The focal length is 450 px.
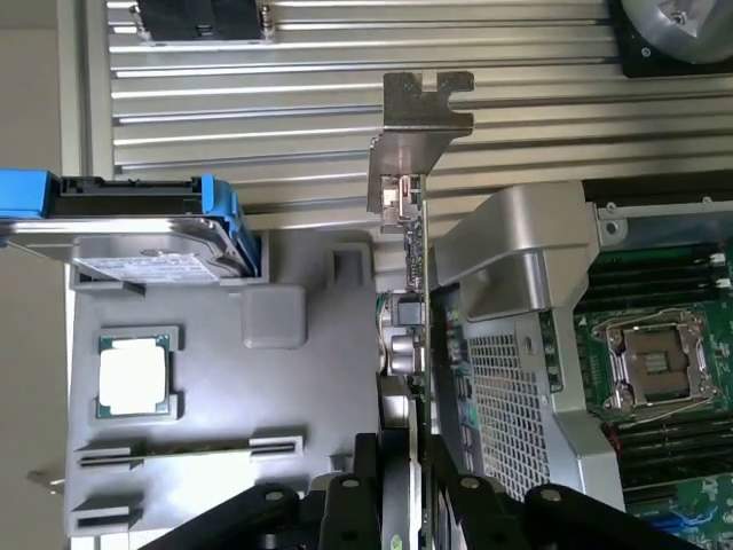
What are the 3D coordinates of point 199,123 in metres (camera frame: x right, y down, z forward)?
(-0.133, -0.126, 0.358)

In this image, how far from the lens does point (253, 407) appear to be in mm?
324

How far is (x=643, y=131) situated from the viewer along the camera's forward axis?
0.41m

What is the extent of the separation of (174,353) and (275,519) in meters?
0.26

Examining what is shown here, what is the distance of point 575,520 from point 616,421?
0.30 metres

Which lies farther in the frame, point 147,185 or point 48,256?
point 48,256

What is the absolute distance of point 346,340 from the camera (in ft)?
1.12

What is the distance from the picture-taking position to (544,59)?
412 millimetres

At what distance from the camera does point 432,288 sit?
334 mm

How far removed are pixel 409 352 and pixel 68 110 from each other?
1.161ft

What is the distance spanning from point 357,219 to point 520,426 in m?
0.20

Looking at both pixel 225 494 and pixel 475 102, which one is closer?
pixel 225 494

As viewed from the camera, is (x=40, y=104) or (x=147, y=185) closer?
(x=147, y=185)

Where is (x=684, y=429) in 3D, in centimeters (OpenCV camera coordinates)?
(24.8, 11.6, 34.6)

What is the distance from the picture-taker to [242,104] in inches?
14.36

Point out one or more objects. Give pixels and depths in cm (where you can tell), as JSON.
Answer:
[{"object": "memory stick", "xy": [189, 450], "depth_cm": 31.2}, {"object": "gpu", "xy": [415, 288]}, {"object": "hard drive", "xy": [139, 245], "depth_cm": 21.2}, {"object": "processor chip", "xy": [133, 376], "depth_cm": 30.4}, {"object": "grey tray", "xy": [288, 379], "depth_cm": 33.0}]

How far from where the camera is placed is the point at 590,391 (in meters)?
0.34

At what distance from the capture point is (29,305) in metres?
1.12
